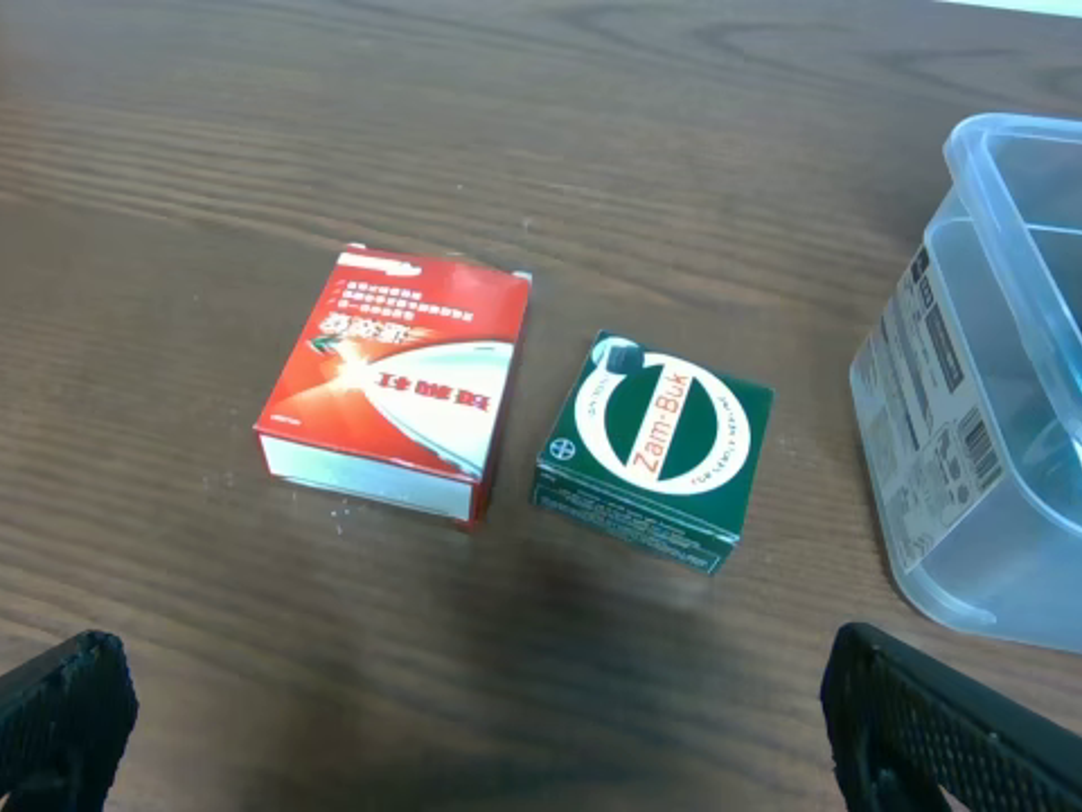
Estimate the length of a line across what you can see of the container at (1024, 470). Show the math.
Physical size ≈ 15.0 cm
Edge pixels: (1013, 116), (1013, 639)
Size in the image = 639 − 116 = 523 px
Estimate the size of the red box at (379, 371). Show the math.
Physical size ≈ 6.9 cm
Edge pixels: (294, 351), (502, 401)
Size in the image = √((502 − 294)² + (401 − 351)²) = 214 px
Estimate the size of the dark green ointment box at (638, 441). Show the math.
Physical size ≈ 6.1 cm
Edge pixels: (563, 412), (752, 486)
Size in the image = √((752 − 563)² + (486 − 412)²) = 203 px
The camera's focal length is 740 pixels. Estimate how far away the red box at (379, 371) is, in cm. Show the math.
Distance = focal length × physical size ÷ size in the image = 740 × 6.9 ÷ 214 = 23.9 cm
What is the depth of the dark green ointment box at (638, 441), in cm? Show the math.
Distance = focal length × physical size ÷ size in the image = 740 × 6.1 ÷ 203 = 22.2 cm
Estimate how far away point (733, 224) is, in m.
0.337
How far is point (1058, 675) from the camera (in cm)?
21.5
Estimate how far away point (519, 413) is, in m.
0.265
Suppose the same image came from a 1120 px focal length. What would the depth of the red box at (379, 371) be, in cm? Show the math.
Distance = focal length × physical size ÷ size in the image = 1120 × 6.9 ÷ 214 = 36.1 cm
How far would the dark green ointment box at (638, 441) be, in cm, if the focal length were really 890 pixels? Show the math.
Distance = focal length × physical size ÷ size in the image = 890 × 6.1 ÷ 203 = 26.7 cm
